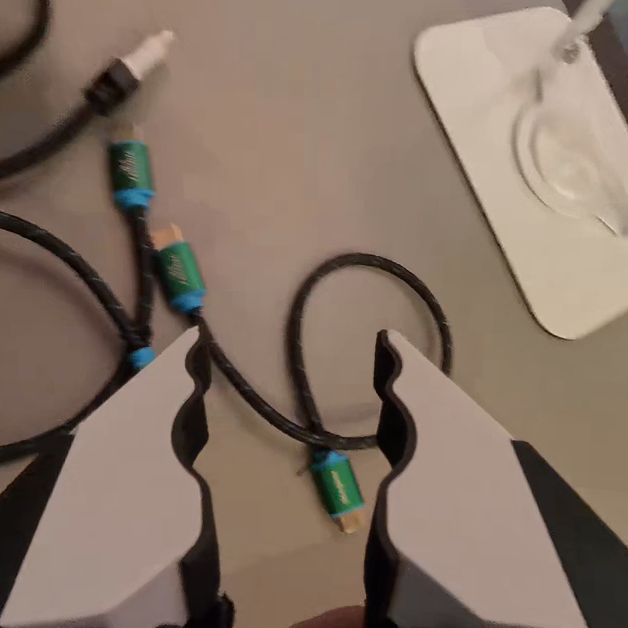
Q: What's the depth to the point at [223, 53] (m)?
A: Close to 0.293 meters.
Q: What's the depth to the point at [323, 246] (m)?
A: Close to 0.283 meters.
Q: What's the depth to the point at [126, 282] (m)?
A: Close to 0.235 meters.
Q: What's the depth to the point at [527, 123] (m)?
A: Close to 0.363 meters.
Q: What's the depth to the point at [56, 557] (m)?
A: Close to 0.063 meters.
